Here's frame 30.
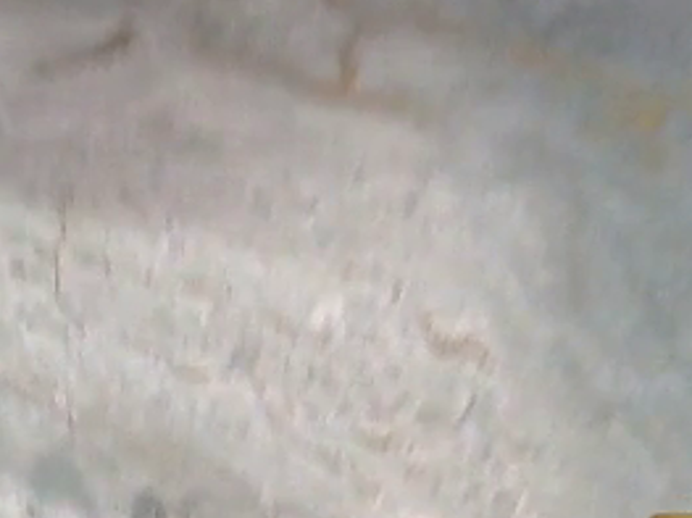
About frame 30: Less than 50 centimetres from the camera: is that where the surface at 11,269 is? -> yes
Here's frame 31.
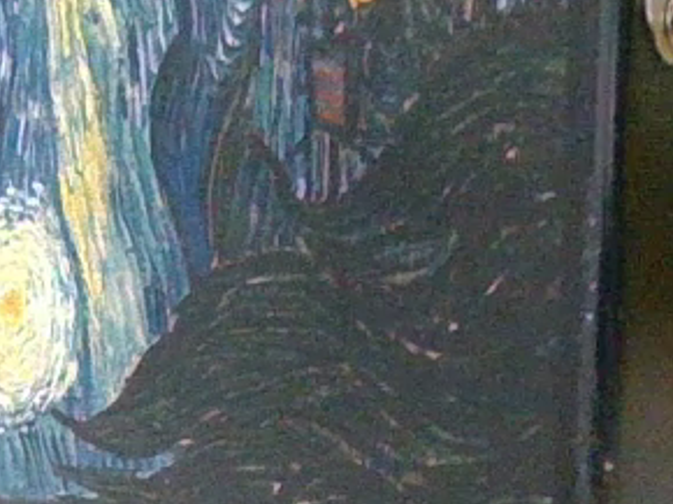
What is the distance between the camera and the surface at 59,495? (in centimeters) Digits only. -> 12.4
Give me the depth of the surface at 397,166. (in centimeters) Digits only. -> 8.6
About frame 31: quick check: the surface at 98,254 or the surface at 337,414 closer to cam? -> surface at 337,414
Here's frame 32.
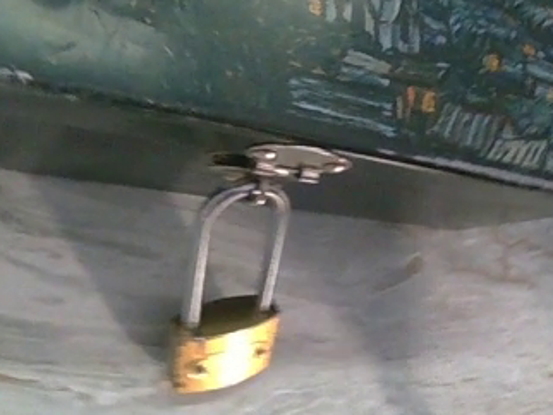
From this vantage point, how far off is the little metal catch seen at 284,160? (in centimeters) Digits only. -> 14.0
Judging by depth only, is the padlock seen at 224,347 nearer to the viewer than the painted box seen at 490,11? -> no
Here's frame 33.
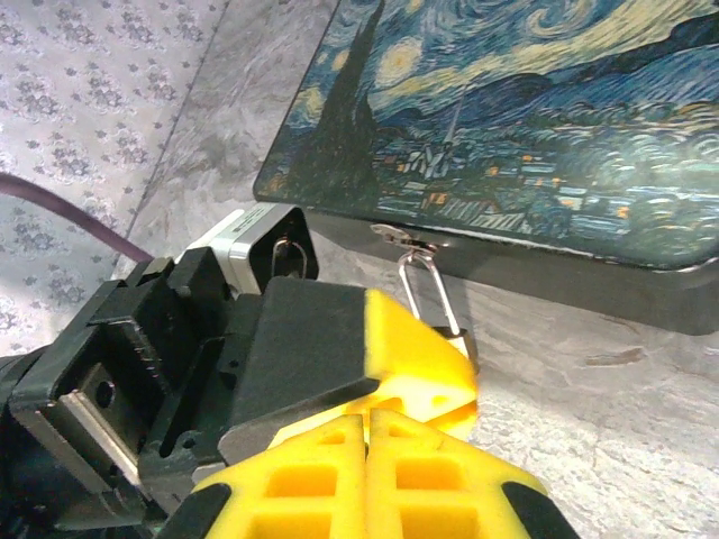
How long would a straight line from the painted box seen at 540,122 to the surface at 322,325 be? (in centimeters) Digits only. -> 11.3
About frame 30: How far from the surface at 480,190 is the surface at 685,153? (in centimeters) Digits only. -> 3.3
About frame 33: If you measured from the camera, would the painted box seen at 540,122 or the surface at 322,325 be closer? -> surface at 322,325
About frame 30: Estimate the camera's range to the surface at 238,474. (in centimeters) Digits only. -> 18.8
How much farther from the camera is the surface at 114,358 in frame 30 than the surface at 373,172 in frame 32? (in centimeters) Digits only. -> 4.4
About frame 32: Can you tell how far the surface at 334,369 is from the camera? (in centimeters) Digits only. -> 22.5
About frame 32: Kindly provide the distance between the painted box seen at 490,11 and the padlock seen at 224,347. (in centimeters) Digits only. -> 11.0
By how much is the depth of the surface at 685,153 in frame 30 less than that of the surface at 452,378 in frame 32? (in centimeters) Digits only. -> 7.4
